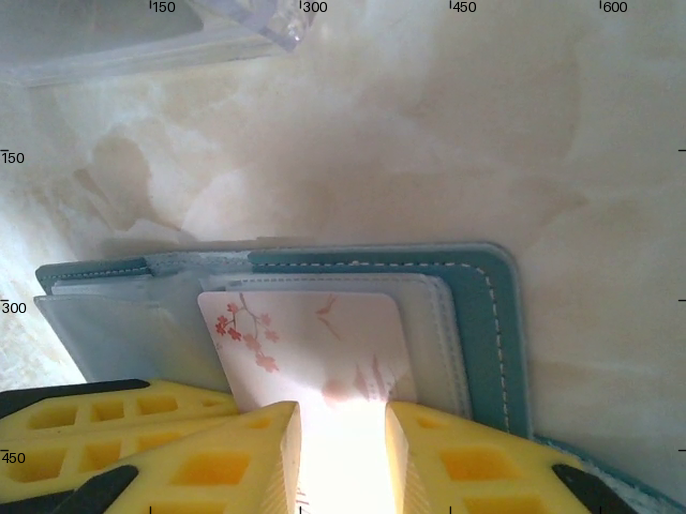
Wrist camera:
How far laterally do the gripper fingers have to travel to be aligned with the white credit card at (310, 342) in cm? Left: 0.8 centimeters.
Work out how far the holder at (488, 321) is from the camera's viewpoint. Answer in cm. 7.3 centimeters.
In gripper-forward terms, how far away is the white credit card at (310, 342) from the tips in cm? 0.8 centimeters.
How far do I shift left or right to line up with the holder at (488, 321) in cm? Right: 2.4 centimeters.
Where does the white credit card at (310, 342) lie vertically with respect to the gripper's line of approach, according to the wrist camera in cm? Up: 1.5 centimeters.
